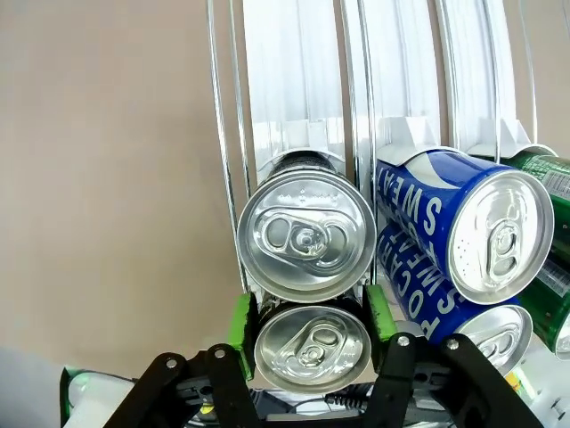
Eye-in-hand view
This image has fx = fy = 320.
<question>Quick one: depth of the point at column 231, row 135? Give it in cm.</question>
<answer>23.1 cm</answer>
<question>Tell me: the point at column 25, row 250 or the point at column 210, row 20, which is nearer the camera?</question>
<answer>The point at column 210, row 20</answer>
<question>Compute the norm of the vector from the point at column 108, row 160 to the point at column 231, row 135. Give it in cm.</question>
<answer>10.9 cm</answer>
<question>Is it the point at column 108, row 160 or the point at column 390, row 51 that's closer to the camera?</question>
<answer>The point at column 390, row 51</answer>
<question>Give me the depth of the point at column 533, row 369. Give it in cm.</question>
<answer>41.4 cm</answer>
